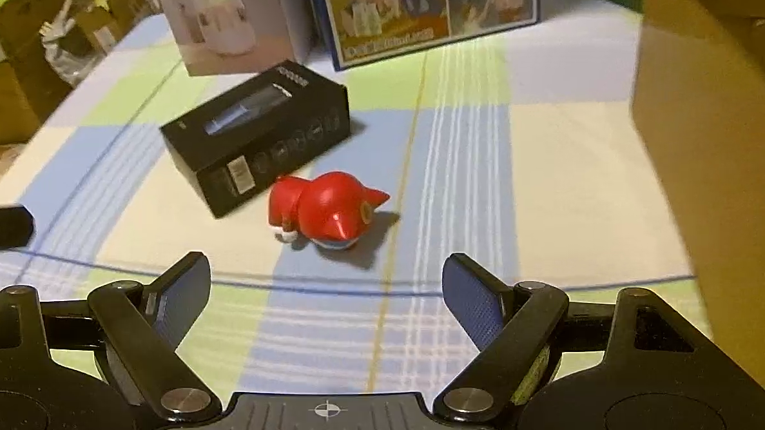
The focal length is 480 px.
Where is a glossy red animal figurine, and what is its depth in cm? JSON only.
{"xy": [329, 210], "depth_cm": 27.5}
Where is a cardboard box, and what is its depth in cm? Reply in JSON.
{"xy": [737, 102], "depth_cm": 16.2}
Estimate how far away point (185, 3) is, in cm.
45.9
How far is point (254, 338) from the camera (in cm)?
25.9
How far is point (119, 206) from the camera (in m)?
0.374
